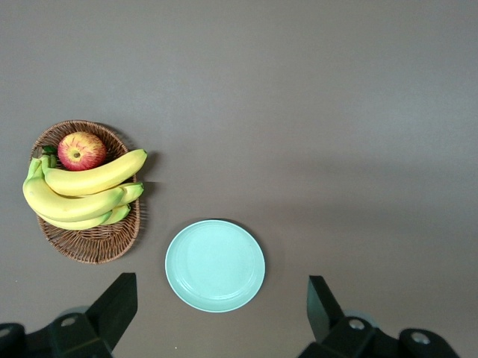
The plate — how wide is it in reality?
20.1 centimeters

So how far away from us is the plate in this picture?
59.3 centimeters

